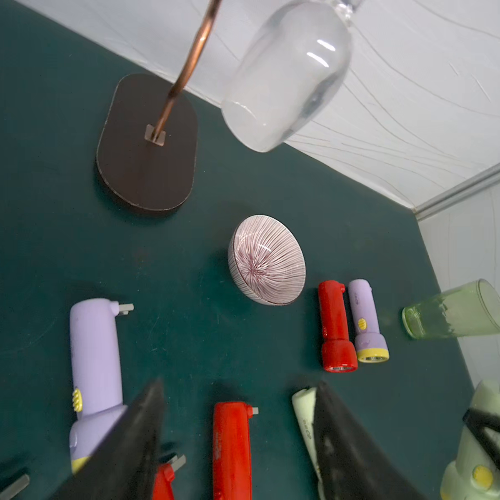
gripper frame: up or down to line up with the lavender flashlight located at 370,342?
down
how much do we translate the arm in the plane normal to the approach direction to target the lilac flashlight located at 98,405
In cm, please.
11.0 centimeters to the left; 11.6 centimeters down
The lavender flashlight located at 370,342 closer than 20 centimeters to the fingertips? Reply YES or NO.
NO
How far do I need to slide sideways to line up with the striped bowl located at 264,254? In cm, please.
3.5 centimeters to the right
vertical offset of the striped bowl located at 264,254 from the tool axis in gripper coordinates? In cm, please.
10.5 centimeters down
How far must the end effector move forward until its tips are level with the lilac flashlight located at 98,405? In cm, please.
7.8 centimeters
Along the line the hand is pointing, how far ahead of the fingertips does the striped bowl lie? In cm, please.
28.2 centimeters
